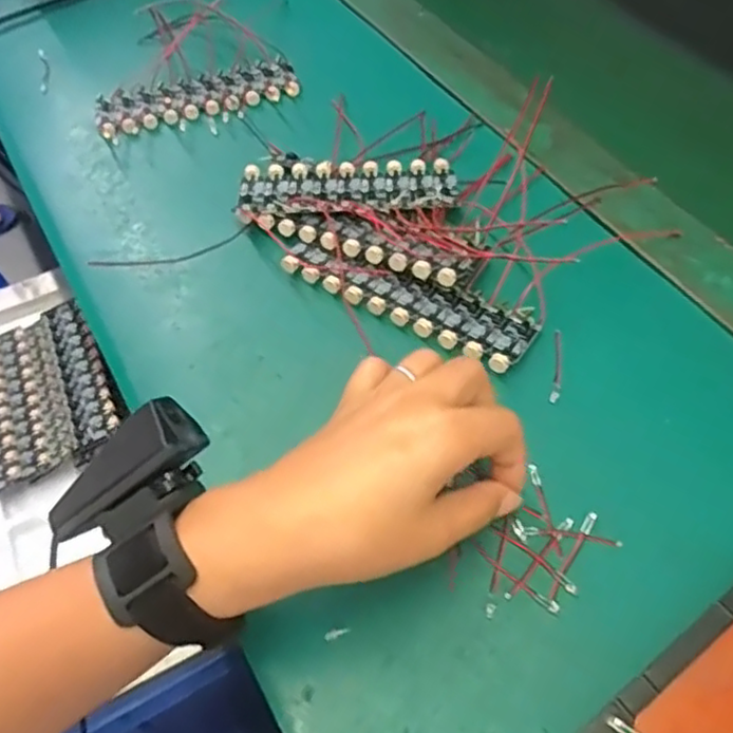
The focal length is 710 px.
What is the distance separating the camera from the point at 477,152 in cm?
49.1

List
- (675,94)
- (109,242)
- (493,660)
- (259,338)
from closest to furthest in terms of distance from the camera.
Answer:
(493,660) → (259,338) → (109,242) → (675,94)

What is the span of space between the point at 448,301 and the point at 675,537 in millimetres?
175

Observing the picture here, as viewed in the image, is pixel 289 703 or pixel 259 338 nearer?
pixel 289 703

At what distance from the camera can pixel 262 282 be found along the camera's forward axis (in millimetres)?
437

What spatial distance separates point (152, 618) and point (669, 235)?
360 millimetres

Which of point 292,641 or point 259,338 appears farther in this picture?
point 259,338

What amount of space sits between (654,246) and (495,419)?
0.196 m

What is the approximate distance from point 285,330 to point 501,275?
0.431 ft

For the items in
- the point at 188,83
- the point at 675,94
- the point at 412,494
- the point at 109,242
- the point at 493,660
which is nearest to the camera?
the point at 412,494

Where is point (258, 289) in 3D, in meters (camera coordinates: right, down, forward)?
(-0.066, -0.047, 0.435)

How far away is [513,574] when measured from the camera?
331 mm

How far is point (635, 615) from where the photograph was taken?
31.3cm

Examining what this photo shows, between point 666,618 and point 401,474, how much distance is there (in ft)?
0.454

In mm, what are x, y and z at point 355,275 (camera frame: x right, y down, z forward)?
(-7, -55, 427)

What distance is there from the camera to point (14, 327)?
658mm

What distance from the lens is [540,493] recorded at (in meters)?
0.353

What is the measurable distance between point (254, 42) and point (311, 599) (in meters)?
0.443

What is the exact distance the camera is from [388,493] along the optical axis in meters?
0.278

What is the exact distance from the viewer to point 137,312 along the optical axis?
433 millimetres

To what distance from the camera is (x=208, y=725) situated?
0.694 m

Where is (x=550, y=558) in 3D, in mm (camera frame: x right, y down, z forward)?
(87, 90, 334)

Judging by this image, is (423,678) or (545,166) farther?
(545,166)
